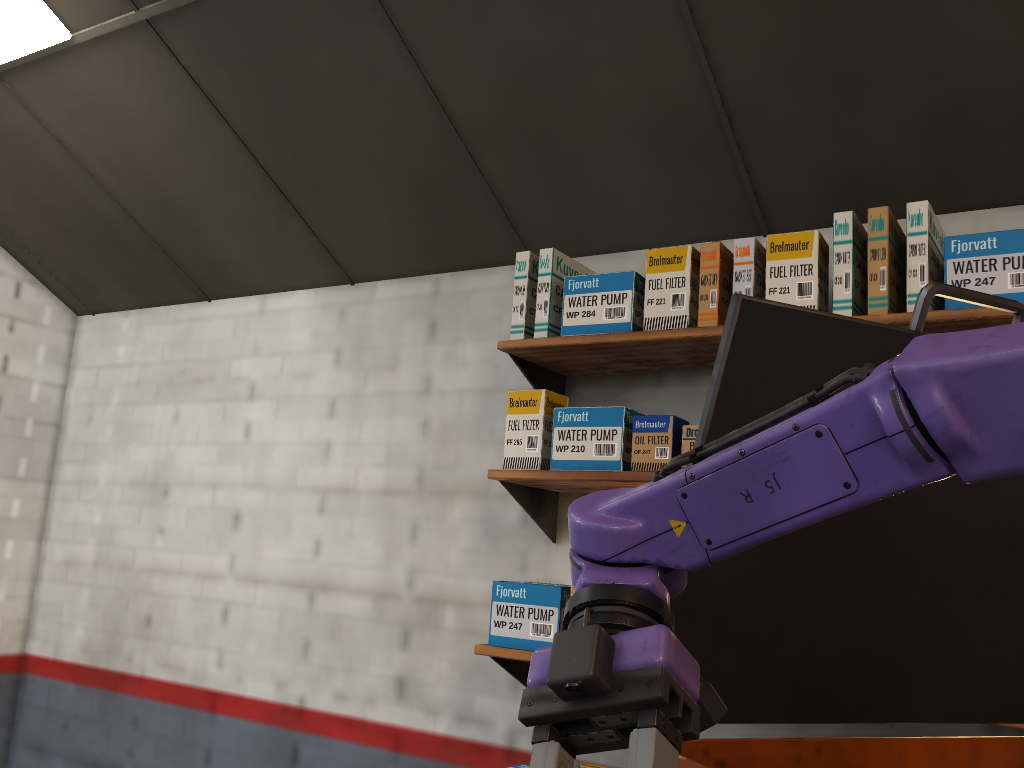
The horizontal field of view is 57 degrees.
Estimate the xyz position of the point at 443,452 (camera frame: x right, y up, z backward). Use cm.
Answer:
(-17.7, -17.7, -245.8)

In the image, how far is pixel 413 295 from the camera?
2612 millimetres

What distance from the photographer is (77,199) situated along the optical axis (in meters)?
2.826

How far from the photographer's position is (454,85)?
2042mm

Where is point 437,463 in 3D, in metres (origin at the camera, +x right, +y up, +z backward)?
(-0.192, -0.205, -2.461)

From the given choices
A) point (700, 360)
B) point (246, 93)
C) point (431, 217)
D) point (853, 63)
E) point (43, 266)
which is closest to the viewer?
point (853, 63)

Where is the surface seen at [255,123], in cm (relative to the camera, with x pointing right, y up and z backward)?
(-62.7, 63.7, -232.8)

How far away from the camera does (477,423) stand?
2.419m

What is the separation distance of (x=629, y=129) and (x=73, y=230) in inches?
74.27

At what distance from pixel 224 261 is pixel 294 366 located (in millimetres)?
388

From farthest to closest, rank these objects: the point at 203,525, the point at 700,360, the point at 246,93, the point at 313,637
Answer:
the point at 203,525, the point at 313,637, the point at 246,93, the point at 700,360

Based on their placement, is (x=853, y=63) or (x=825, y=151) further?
(x=825, y=151)

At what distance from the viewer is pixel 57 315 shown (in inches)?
131.95

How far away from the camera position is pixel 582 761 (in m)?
2.100

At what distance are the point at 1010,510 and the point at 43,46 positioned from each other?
2.344 meters

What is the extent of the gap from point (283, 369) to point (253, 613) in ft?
2.316

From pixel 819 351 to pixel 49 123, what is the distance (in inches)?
95.33

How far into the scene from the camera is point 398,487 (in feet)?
8.243

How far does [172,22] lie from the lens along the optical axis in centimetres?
214.6

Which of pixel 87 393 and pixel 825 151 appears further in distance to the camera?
pixel 87 393

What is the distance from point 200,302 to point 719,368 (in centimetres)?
259.0

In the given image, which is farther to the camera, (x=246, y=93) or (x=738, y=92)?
(x=246, y=93)

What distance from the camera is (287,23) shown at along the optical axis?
6.715ft
